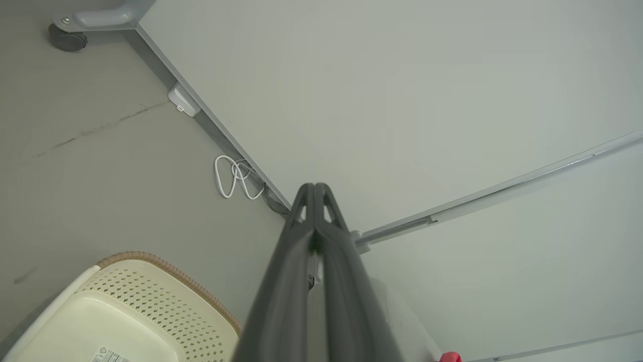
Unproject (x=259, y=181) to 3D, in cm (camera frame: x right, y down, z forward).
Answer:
(-23.0, 3.3, 93.0)

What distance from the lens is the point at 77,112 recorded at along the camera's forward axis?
0.486 m

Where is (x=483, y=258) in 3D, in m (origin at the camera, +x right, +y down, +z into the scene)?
(0.623, 0.329, 0.927)

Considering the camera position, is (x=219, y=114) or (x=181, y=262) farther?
(x=219, y=114)

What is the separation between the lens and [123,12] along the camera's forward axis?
1.920 ft

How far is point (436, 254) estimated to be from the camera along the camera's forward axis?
0.947 meters

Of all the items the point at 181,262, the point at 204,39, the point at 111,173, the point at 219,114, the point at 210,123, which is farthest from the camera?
the point at 210,123

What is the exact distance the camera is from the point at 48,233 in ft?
1.233

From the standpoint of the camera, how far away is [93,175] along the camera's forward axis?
0.468 metres

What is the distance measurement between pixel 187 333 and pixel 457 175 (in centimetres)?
80.1

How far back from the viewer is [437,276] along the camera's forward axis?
1012 mm

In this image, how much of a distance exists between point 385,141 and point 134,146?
651mm

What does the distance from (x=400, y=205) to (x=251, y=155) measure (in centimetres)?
53.3

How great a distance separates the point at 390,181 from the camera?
31.57 inches

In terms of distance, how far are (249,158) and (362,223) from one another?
468 mm

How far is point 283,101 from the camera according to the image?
70.1cm

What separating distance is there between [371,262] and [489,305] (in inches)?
23.15

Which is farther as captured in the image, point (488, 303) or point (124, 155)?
point (488, 303)

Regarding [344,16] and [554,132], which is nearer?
[344,16]

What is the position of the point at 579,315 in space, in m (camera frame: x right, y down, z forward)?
(1.167, 0.644, 1.031)

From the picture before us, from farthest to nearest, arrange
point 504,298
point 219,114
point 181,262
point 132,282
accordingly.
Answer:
1. point 504,298
2. point 219,114
3. point 181,262
4. point 132,282

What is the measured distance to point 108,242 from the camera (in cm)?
44.5

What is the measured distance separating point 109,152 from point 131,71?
0.271m
